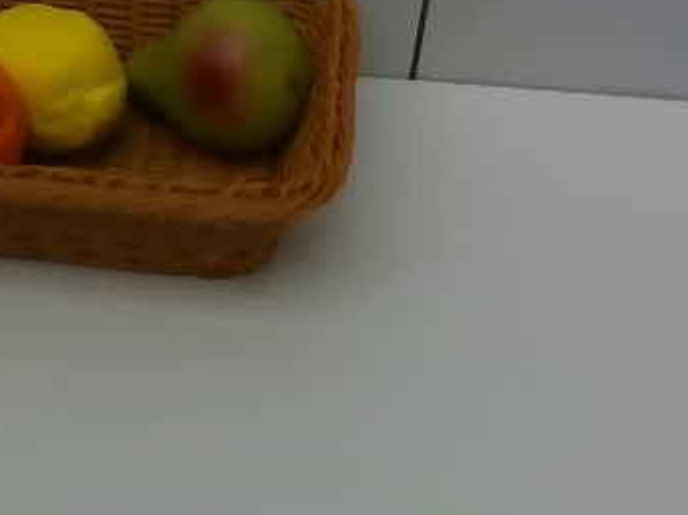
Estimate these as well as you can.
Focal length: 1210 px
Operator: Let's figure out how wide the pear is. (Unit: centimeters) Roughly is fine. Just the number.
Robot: 7
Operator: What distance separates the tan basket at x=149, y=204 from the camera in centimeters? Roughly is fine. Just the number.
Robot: 47
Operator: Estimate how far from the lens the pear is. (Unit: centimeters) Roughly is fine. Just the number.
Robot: 54
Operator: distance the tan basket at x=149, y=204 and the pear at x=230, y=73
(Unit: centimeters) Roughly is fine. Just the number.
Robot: 10
